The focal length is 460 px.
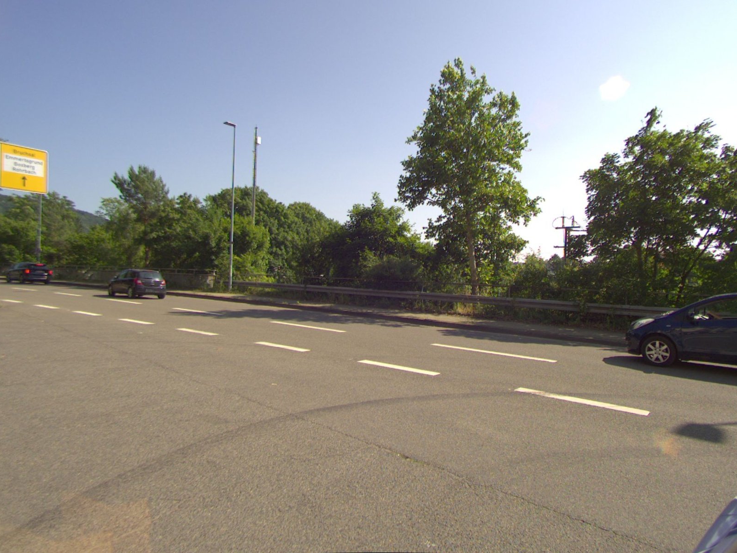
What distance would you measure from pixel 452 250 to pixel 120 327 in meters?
15.8

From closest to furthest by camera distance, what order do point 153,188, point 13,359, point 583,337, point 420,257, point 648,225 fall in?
point 13,359, point 583,337, point 648,225, point 420,257, point 153,188

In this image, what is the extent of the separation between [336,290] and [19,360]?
16578 mm

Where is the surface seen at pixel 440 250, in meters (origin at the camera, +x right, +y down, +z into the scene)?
(3.75, -1.28, 23.52)

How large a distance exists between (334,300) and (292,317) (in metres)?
6.19

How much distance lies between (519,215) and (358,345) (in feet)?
41.2

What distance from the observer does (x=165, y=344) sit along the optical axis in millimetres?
9062

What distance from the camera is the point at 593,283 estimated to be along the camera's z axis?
15071 millimetres

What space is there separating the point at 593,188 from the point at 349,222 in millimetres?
12507

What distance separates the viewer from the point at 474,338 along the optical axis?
1218cm

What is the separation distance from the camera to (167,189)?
3833cm

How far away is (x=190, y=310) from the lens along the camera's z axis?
17.3m

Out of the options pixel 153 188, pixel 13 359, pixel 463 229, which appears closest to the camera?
pixel 13 359

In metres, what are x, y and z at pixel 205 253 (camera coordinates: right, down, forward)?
(-10.89, -1.49, 31.01)

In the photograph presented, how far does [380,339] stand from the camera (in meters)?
11.3

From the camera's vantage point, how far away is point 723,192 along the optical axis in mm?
13557

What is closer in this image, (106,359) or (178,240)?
(106,359)

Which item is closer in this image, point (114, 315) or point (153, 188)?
point (114, 315)

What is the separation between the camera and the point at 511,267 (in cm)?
2234

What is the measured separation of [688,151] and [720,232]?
2.56 metres

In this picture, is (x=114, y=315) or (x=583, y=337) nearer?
(x=583, y=337)

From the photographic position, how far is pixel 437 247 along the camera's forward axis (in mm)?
23400

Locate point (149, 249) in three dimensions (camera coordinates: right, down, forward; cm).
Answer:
(-1835, -216, 3882)
